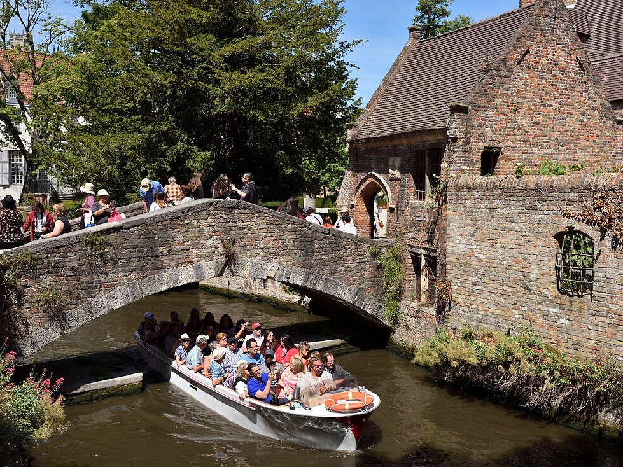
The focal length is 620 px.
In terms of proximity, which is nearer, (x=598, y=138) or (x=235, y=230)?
(x=235, y=230)

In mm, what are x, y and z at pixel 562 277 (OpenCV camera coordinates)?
(4798, 844, 11935)

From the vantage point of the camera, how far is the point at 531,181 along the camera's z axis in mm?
12233

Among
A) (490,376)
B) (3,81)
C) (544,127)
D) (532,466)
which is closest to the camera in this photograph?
(532,466)

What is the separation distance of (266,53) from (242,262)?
10100mm

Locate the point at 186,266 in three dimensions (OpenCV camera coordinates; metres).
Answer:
(-2.60, 0.68, 12.90)

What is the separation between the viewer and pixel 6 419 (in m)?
7.50

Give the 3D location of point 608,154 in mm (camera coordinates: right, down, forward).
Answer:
(7607, -2028, 16021)

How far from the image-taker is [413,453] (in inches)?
435

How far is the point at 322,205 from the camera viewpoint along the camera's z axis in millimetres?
39451

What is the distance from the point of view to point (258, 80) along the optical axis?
1971 centimetres

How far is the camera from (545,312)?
40.0 feet

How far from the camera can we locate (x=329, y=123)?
23090 millimetres

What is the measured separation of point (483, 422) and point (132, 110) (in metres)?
15.3

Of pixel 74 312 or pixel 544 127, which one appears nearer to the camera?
pixel 74 312

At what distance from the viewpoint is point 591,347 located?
11.3 meters

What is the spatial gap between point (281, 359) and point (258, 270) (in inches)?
78.7

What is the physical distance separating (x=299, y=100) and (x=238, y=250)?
962cm

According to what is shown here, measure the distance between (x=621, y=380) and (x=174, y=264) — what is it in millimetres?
8577

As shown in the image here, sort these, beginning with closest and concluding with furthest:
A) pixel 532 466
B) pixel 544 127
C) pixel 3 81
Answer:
pixel 532 466, pixel 544 127, pixel 3 81

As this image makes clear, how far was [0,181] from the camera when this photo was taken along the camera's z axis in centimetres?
4205

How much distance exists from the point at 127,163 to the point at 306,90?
6745mm
